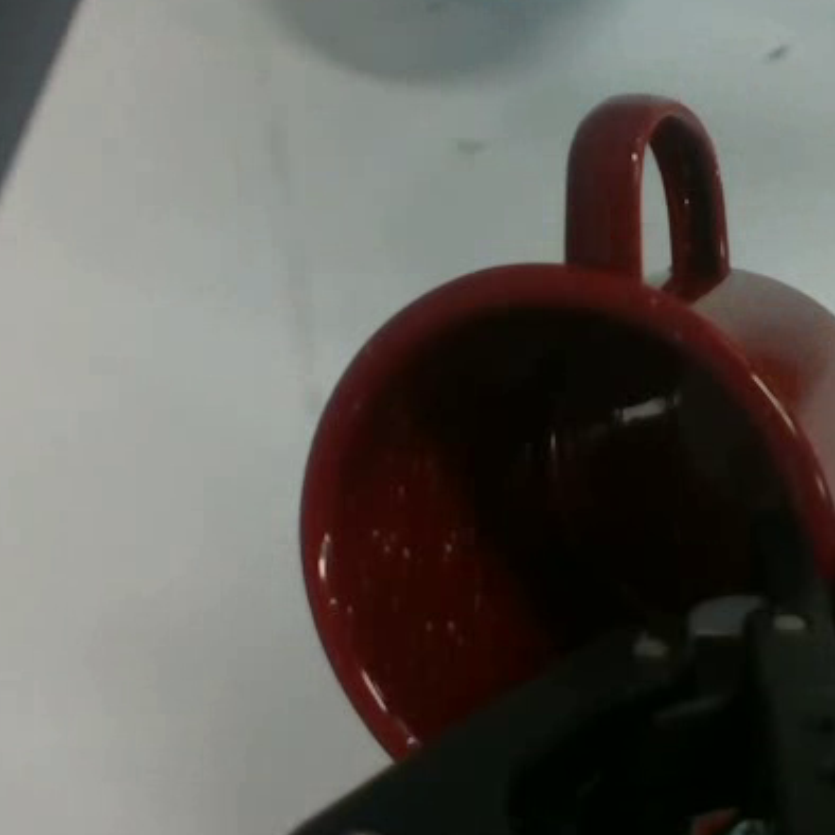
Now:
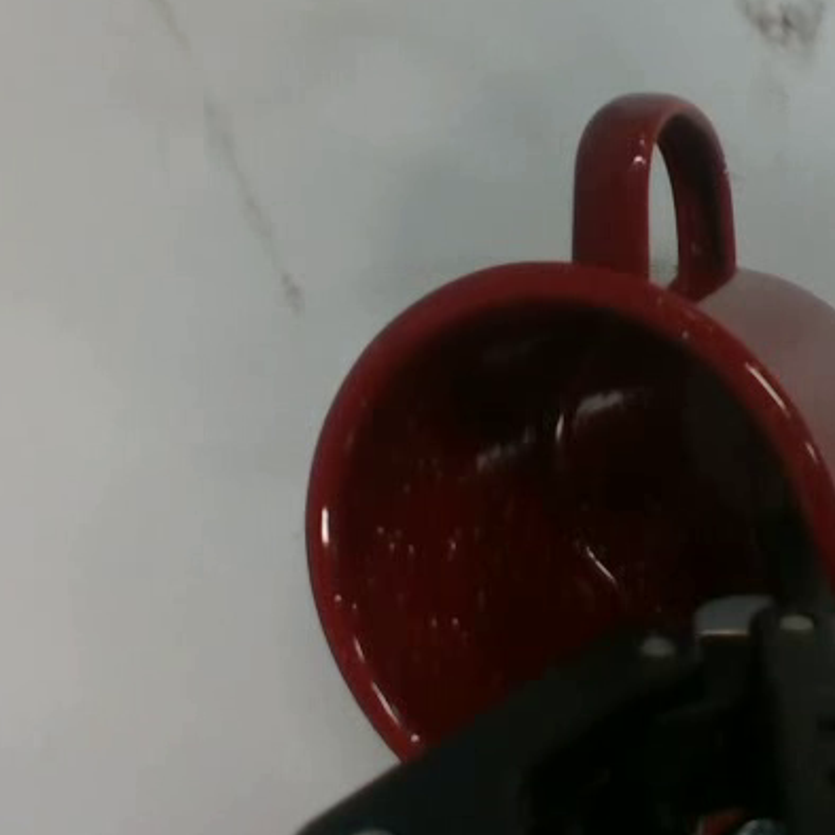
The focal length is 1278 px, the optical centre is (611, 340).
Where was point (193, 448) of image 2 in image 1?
[188, 489]
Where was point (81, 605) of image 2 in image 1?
[41, 588]
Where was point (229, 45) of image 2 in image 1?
[331, 196]
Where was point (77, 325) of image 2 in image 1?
[124, 363]
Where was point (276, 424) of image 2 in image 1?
[264, 491]
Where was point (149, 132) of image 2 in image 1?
[242, 237]
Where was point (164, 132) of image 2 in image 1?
[254, 241]
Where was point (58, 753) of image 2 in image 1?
out of view
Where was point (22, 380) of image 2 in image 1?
[59, 392]
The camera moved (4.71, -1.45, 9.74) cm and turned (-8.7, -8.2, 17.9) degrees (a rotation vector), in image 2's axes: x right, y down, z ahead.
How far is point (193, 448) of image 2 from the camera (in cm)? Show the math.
Match in image 1: (188, 489)
Lens distortion: small
Corrected for the turn = (188, 489) rotated by (8.7, 8.2, -17.9) degrees = (418, 385)
Disparity in x = 418 - 193 = 225 px
Pixels from centre = 418 - 611 = -193 px
Depth = (focal length × move right - pixels from centre × move ahead) / disparity = (1278 × 4.71 - (-193) × 9.74) / 225 = (6019.38 - (-1879.82)) / 225 = 7899.2 / 225 = 35.1 cm
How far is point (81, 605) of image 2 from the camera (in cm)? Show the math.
Match in image 1: (41, 588)
Lens distortion: small
Corrected for the turn = (41, 588) rotated by (8.7, 8.2, -17.9) degrees = (323, 510)
Disparity in x = 323 - 81 = 242 px
Pixels from centre = 323 - 611 = -288 px
Depth = (focal length × move right - pixels from centre × move ahead) / disparity = (1278 × 4.71 - (-288) × 9.74) / 242 = (6019.38 - (-2805.12)) / 242 = 8824.5 / 242 = 36.5 cm
